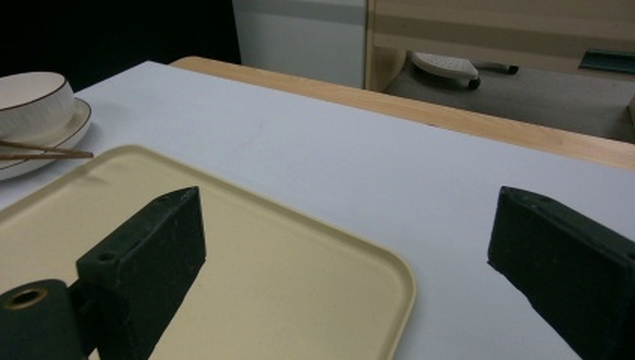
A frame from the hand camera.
Compute the depth of the surface at (156, 192) in camera coordinates.
A: 579 mm
B: 337 mm
B
Compute the depth of the surface at (466, 158) in camera coordinates.
A: 359 mm
B: 230 mm
A
Compute the depth of the surface at (240, 290) in camera coordinates.
A: 124 mm
B: 247 mm
B
Compute the depth of the surface at (276, 228) in camera coordinates.
A: 157 mm
B: 292 mm
B
Compute the depth of the surface at (476, 305) in camera coordinates.
A: 232 mm
B: 507 mm
A
Compute the depth of the surface at (566, 260) in camera coordinates.
A: 147 mm
B: 70 mm
B
